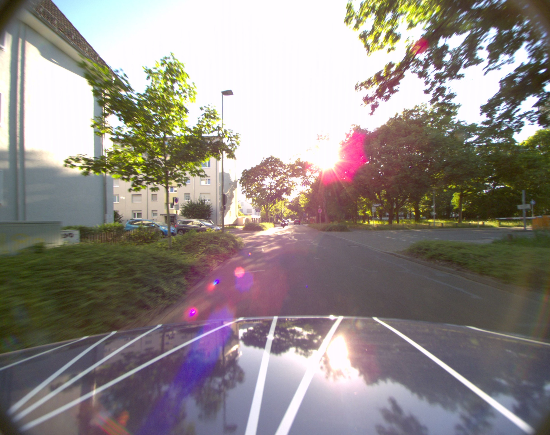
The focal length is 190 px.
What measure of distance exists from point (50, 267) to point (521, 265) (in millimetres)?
9345

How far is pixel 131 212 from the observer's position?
107 feet

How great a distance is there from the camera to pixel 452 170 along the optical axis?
18.7m

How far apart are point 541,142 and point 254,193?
142 ft

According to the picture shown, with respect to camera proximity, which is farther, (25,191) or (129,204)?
(129,204)

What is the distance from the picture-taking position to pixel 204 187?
3183 cm

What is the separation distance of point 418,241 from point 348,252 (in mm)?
6114

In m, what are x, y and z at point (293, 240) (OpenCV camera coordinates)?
(1.31, 1.59, 14.39)

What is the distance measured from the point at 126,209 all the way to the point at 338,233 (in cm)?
3425

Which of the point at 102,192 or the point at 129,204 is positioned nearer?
the point at 102,192

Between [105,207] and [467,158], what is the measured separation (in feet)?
96.9

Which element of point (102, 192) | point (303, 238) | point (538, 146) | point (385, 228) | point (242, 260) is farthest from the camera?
point (538, 146)

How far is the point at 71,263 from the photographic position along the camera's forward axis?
11.0ft

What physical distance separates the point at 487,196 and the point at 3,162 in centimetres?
5174

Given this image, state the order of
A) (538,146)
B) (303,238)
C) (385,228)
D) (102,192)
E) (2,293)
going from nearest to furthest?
(2,293) < (102,192) < (303,238) < (385,228) < (538,146)

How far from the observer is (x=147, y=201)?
32.3 metres

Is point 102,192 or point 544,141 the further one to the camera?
point 544,141

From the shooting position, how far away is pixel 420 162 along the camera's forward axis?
858 inches

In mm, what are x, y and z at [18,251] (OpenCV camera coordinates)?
(-4291, 526, 3216)

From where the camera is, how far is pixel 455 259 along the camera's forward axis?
5.96 metres

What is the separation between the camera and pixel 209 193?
3198cm

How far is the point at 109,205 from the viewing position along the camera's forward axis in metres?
12.2

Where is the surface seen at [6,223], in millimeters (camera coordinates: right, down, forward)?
(-10790, 147, 7718)
